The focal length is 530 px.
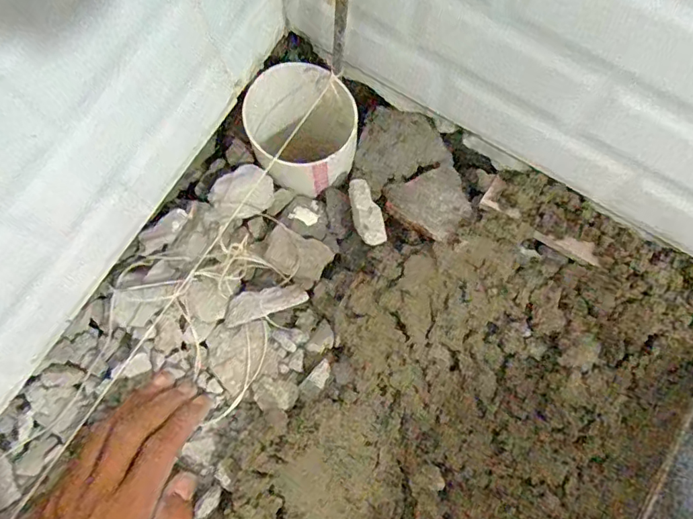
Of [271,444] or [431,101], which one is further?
[431,101]

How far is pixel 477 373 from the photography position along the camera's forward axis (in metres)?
0.39

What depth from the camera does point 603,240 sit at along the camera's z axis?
0.41 meters

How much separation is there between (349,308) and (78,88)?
0.743 feet

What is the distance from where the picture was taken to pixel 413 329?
0.39m

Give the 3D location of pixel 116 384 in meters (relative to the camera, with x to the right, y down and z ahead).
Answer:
(-0.173, 0.094, 0.395)

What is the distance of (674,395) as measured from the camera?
378 mm

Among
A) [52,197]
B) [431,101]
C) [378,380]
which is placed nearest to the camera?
[52,197]

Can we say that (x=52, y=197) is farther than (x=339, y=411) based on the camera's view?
No

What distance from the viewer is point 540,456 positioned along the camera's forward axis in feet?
1.19

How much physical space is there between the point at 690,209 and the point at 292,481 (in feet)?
1.08

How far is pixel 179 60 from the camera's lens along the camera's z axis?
32.5 cm

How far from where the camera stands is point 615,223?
406 millimetres

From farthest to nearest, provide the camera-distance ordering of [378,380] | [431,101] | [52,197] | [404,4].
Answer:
[431,101] > [378,380] > [404,4] > [52,197]

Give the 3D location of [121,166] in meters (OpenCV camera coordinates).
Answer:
(-0.142, -0.059, 0.333)

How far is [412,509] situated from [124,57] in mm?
329

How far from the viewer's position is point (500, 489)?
1.176 feet

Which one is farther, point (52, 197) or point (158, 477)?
point (158, 477)

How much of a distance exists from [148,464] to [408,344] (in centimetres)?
19.5

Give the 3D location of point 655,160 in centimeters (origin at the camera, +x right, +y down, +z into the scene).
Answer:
(19.7, -6.3, 33.7)

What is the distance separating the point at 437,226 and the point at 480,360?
11.2 cm

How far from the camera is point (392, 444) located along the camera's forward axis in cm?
36.9

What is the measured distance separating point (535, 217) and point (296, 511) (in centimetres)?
27.6
